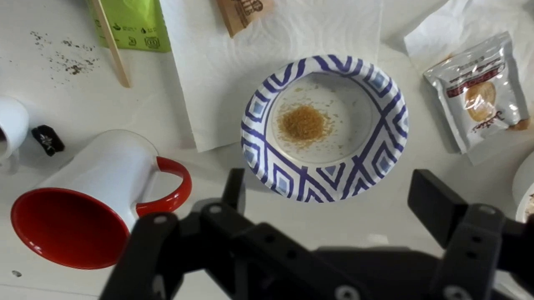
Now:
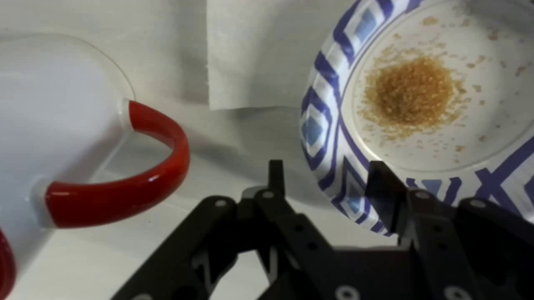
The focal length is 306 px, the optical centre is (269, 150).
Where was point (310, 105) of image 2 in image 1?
[244, 144]
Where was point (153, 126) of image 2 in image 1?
[170, 167]
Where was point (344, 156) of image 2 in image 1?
[274, 163]
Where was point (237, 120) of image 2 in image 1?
[214, 153]
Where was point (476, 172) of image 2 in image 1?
[352, 158]
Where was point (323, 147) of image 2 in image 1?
[257, 162]
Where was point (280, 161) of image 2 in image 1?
[242, 170]
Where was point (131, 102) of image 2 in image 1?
[157, 157]
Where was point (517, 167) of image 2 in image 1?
[368, 152]
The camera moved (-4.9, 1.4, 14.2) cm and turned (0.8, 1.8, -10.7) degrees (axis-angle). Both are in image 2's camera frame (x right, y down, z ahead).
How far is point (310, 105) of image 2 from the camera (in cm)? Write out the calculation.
Match in image 1: (244, 144)
Lens distortion: small
Corrected for the turn = (244, 144) rotated by (-0.8, -1.8, 10.7) degrees = (236, 143)
Parallax in x = 236 - 310 = -74 px
Pixels from centre = 236 - 269 = -33 px
Depth = (focal length · move right - pixels from centre · move ahead) / parallax = (306 · (-4.9) - (-33) · 14.2) / (-74) = (-1499.4 - (-468.6)) / (-74) = -1030.8 / (-74) = 13.9 cm
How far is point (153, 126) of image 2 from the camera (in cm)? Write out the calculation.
Match in image 1: (170, 167)
Lens distortion: small
Corrected for the turn = (170, 167) rotated by (-0.8, -1.8, 10.7) degrees = (157, 152)
Parallax in y = 152 - 126 = 26 px
Pixels from centre = 152 - 150 = 2 px
Depth = (focal length · move down - pixels from centre · move ahead) / parallax = (306 · 1.4 - 2 · 14.2) / 26 = (428.4 - 28.4) / 26 = 400 / 26 = 15.4 cm
